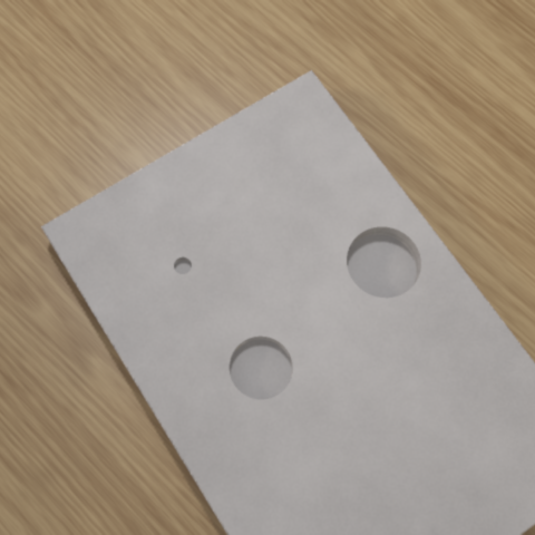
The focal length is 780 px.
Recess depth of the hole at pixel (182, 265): 0.4 cm
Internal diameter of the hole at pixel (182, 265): 0.7 cm
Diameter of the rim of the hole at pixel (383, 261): 2.8 cm
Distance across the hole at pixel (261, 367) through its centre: 2.3 cm
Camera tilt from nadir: 17 deg
